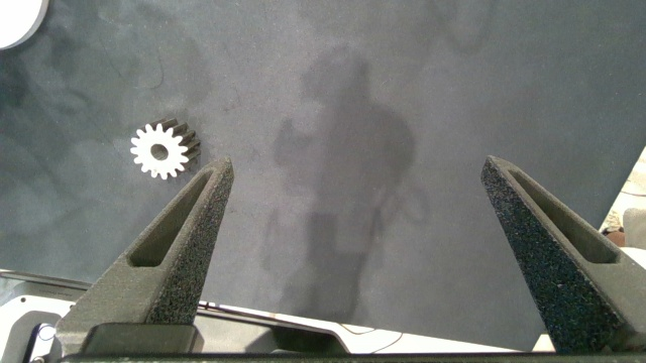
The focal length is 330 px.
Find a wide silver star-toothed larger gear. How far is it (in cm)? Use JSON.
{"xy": [167, 144], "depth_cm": 28.2}
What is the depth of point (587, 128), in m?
0.300
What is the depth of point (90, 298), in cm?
6.9
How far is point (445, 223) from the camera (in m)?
0.337
